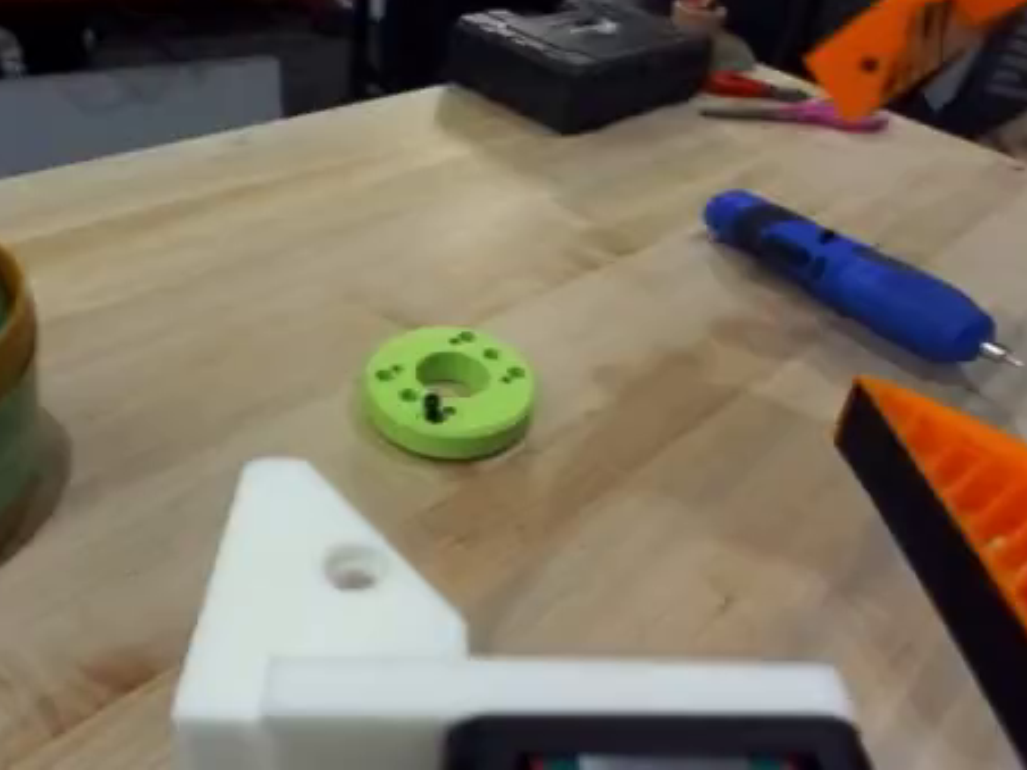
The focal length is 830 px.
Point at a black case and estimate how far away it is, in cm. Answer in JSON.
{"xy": [589, 64], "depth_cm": 72.0}
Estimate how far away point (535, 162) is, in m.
0.693
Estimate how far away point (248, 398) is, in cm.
42.2
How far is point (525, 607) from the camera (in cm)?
34.2
